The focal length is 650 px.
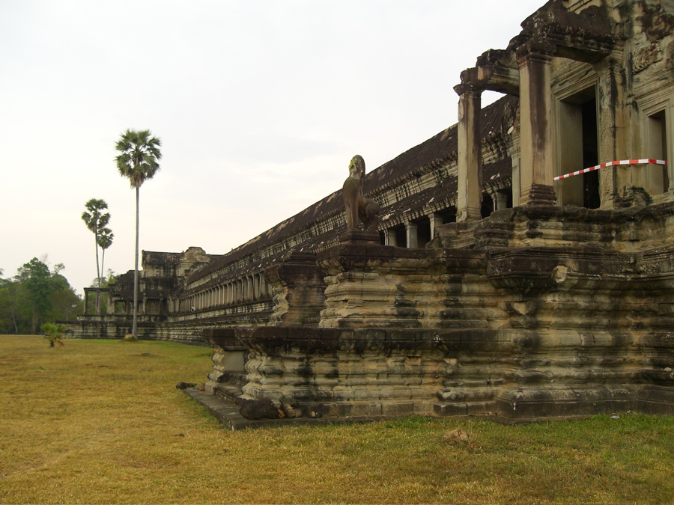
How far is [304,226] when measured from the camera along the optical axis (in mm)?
33281

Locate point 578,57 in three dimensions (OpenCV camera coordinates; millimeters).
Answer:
(3877, -3138, 10422)

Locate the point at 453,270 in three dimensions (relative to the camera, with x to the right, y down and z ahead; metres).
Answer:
(1.64, 0.25, 9.16)

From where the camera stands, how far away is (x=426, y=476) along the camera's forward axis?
575cm

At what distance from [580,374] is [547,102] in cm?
405

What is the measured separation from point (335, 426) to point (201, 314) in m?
44.9

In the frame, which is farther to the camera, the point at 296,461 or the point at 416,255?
the point at 416,255

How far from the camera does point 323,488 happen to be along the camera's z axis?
18.1 feet

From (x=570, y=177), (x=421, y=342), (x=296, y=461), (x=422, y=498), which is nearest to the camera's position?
(x=422, y=498)

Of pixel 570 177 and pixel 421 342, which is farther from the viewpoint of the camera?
pixel 570 177

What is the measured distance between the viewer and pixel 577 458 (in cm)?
628

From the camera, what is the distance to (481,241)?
9.27 m

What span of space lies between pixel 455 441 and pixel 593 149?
8049mm

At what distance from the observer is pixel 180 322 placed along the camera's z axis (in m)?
57.9

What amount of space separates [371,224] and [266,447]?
13.5 feet

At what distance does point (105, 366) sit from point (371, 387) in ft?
47.7

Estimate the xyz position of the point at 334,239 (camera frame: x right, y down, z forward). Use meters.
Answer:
(-0.10, -0.52, 25.17)

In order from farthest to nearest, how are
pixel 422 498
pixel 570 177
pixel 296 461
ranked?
pixel 570 177 > pixel 296 461 > pixel 422 498

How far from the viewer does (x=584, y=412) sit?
836cm

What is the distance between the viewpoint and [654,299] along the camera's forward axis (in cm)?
905

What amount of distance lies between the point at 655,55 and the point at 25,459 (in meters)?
10.1

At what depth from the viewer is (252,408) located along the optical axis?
8109 millimetres

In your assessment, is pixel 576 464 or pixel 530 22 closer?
pixel 576 464
